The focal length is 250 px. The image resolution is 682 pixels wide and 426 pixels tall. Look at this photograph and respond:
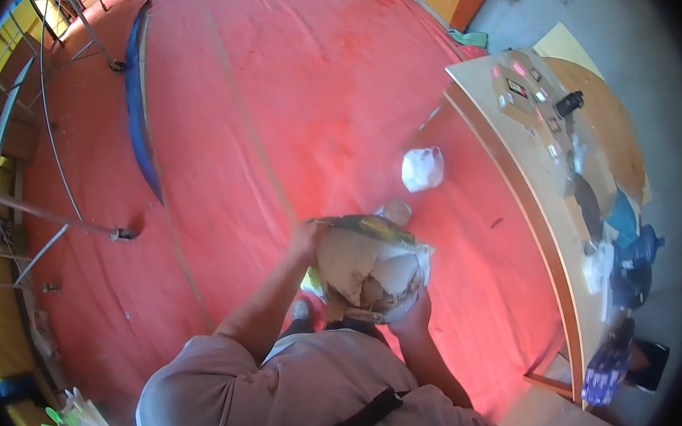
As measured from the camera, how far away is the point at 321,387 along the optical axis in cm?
21.2

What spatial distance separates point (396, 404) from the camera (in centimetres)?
19.7

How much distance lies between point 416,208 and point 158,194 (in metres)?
1.66

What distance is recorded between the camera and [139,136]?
1282 millimetres

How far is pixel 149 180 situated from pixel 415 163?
67.73 inches

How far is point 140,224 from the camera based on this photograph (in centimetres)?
122.7

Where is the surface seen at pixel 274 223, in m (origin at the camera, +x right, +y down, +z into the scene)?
(-0.368, 0.058, 1.358)

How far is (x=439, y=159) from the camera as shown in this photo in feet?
4.84

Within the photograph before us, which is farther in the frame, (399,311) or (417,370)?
(399,311)

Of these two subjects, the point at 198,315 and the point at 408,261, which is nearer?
the point at 408,261

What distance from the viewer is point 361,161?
1.49 meters

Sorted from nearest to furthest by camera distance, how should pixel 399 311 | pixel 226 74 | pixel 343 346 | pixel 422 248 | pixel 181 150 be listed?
1. pixel 343 346
2. pixel 399 311
3. pixel 422 248
4. pixel 181 150
5. pixel 226 74

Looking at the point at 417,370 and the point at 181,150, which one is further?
the point at 181,150

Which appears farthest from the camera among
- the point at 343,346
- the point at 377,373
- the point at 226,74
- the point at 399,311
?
the point at 226,74

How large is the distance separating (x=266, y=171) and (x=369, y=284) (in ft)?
3.51

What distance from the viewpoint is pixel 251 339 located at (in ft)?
1.20

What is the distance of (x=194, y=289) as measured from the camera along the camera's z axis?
1.23m

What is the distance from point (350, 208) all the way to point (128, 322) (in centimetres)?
172.1

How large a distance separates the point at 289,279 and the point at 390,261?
265 mm

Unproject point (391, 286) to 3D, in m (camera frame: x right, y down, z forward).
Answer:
(0.120, 0.172, 0.559)

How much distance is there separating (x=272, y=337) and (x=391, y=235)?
0.33 m

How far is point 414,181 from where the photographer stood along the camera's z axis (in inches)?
57.15

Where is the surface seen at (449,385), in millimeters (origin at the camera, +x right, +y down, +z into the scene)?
(219, 343, 374)
